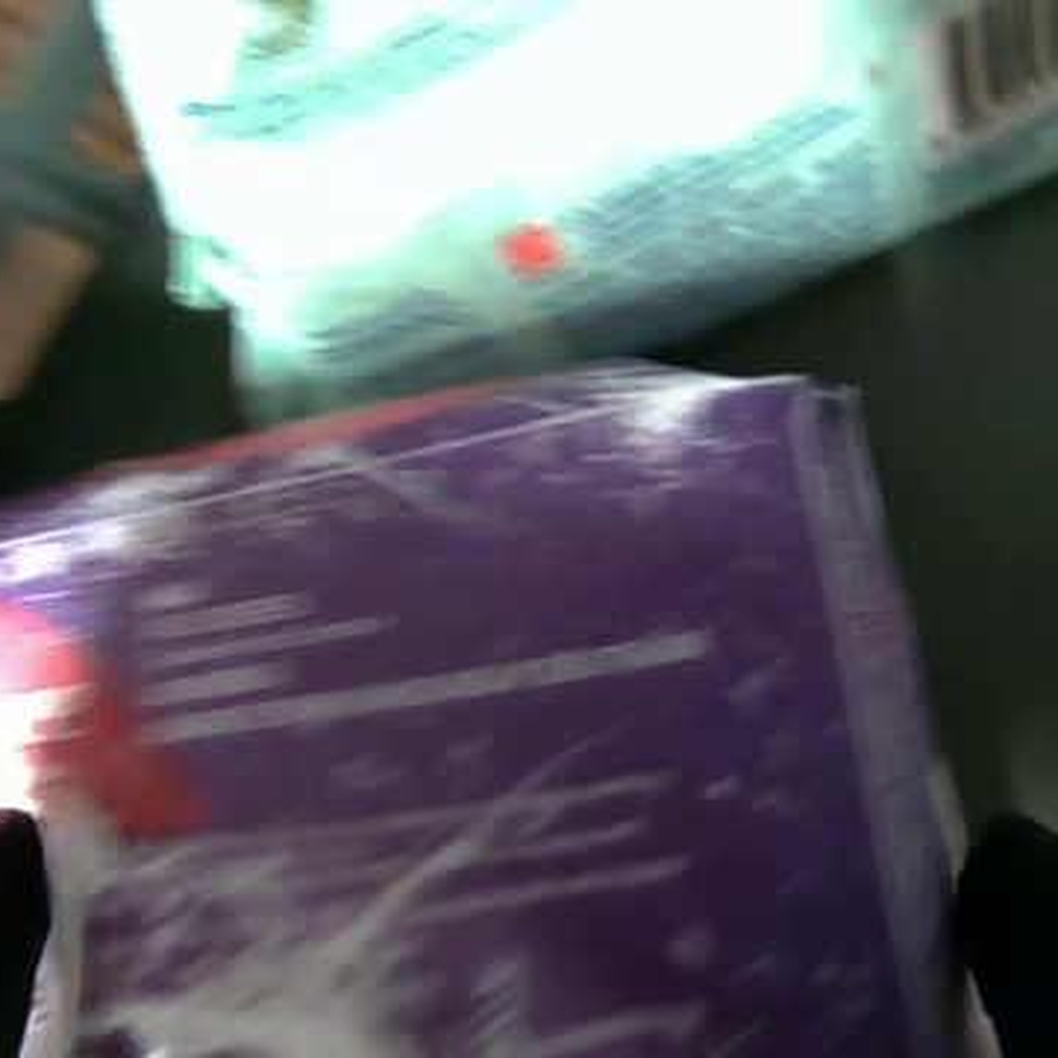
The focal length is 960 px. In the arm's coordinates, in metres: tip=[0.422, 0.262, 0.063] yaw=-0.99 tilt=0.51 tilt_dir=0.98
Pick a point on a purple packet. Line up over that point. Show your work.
Purple packet: pixel (498, 633)
Spot straight below the gripper: (492, 868)
Gap right in the image ≈ 0.003 m
Gap up in the image ≈ 0.024 m
Image right, in the arm's axes = (cos(yaw), sin(yaw)) = (cos(-0.99), sin(-0.99)) = (0.549, -0.836)
Image up, in the arm's axes = (-sin(yaw), cos(yaw)) = (0.836, 0.549)
Move = gap right × image right + gap up × image up = 0.003 × (0.549, -0.836) + 0.024 × (0.836, 0.549) = (0.022, 0.011) m
Target = tip + move = (0.422, 0.262) + (0.022, 0.011) = (0.444, 0.273) m
Distance to move = √(0.022² + 0.011²) = 0.025 m
Already lined up (within 0.02 m)? 0.025 ≥ 0.02, so no
